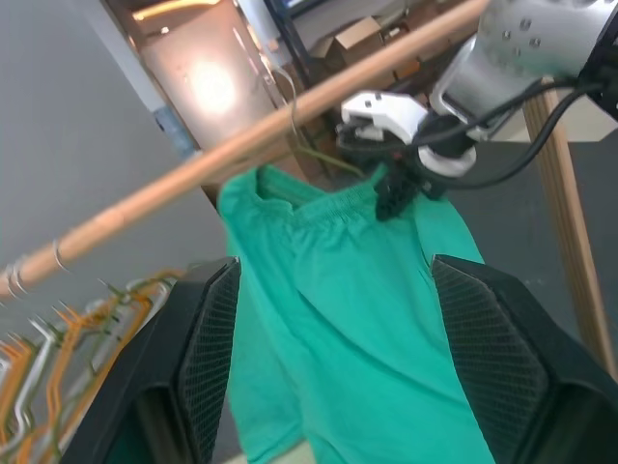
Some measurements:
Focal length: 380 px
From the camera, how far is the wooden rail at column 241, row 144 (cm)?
Approximately 40.4 centimeters

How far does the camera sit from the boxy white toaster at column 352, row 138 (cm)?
I don't see any boxy white toaster in this image.

